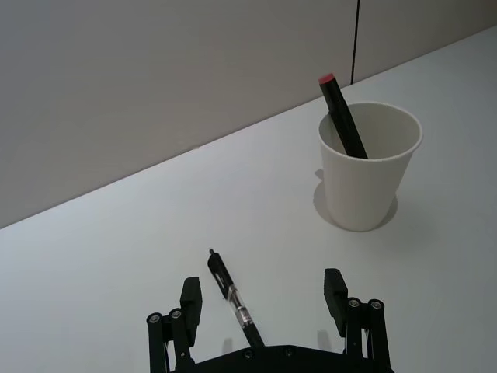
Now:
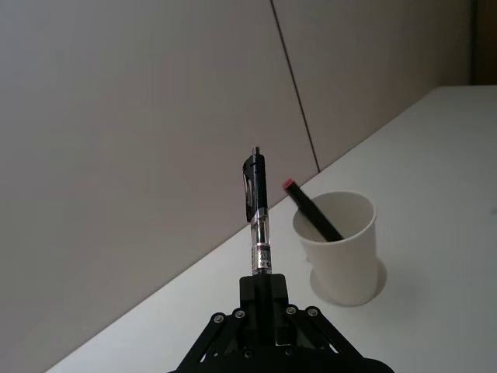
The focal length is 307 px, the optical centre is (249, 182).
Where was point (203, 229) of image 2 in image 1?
[209, 113]
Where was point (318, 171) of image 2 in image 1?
[351, 82]
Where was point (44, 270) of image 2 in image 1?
[25, 113]
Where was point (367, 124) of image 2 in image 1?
[424, 41]
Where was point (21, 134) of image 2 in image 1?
out of view
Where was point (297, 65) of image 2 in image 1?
out of view
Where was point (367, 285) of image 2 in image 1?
[376, 214]
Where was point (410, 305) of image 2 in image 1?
[412, 244]
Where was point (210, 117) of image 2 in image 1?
out of view
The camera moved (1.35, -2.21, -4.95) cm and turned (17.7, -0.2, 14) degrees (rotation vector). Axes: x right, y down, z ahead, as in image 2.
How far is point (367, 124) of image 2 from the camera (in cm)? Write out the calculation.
Match in image 1: (424, 41)
Lens distortion: small
With the camera's turn undone = (424, 41) rotated by (-17.7, 0.2, -14) degrees = (383, 110)
Disparity in x = 383 − 367 = 16 px
Pixels from centre = 383 − 249 = 134 px
Depth = (focal length × move right − pixels from centre × move ahead) ÷ disparity = (307 × 1.35 − 134 × (-4.95)) ÷ 16 = (414.45 − (-663.3)) ÷ 16 = 1077.75 ÷ 16 = 67.4 cm
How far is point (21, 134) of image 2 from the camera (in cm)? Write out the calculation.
Match in image 1: out of view, so can't triangulate
Depth ≈ 34.4 cm
